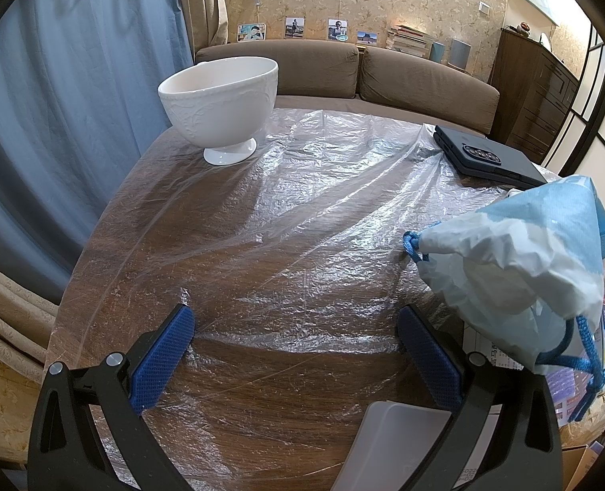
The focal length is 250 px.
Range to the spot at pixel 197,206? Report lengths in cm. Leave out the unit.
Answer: 15.3
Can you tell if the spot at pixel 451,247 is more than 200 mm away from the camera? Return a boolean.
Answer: false
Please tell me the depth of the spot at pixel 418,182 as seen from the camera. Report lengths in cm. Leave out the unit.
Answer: 17.4
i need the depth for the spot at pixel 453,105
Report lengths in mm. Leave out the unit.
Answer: 1114
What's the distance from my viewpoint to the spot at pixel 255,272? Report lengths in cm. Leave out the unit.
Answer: 12.7
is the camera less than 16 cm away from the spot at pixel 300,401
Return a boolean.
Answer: true
